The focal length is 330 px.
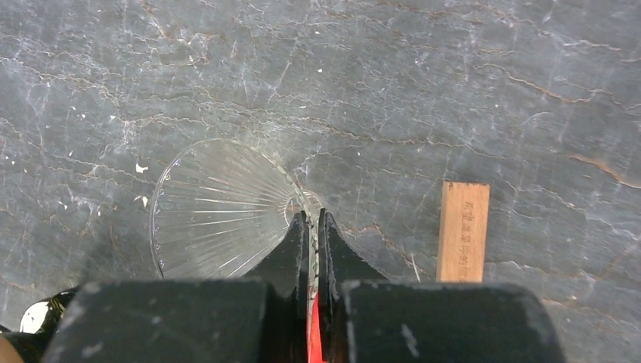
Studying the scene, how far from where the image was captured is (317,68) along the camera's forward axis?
22.4 centimetres

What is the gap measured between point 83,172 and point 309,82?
0.194 meters

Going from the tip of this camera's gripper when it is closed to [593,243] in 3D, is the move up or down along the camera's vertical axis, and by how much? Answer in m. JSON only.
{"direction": "down", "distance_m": 0.021}

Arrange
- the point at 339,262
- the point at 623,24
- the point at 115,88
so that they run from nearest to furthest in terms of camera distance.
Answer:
the point at 339,262
the point at 623,24
the point at 115,88

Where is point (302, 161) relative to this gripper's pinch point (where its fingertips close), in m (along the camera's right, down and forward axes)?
(-0.010, -0.031, 0.079)

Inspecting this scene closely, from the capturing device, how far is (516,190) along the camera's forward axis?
207mm

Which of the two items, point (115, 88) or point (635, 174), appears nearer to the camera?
point (635, 174)

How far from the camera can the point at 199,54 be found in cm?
23.8

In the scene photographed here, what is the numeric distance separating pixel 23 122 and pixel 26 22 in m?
0.080

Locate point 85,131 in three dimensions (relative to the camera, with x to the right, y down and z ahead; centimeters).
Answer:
(-18.5, -4.0, 25.6)

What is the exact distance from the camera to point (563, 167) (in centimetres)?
20.1

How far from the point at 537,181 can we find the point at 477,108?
0.060 metres

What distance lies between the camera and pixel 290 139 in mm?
229

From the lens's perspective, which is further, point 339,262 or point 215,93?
point 215,93

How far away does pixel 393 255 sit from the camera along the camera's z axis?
221 mm

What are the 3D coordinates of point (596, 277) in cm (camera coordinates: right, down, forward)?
(17.2, 5.9, 20.1)

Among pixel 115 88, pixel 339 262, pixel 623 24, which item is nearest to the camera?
pixel 339 262

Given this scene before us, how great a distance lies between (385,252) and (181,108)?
18.0 centimetres

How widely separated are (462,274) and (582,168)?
0.326ft

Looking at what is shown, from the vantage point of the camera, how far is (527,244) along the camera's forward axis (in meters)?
0.207

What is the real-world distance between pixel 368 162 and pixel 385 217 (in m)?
0.039

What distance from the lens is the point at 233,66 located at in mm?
234

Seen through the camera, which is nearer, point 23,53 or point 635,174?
point 635,174

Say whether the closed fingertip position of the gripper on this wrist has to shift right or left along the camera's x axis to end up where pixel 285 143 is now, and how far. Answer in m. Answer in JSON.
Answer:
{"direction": "left", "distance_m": 0.022}

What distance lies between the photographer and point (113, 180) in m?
0.254

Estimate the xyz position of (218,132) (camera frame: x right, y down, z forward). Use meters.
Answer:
(-0.073, -0.036, 0.238)

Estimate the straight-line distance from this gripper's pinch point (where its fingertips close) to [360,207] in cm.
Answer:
7.9
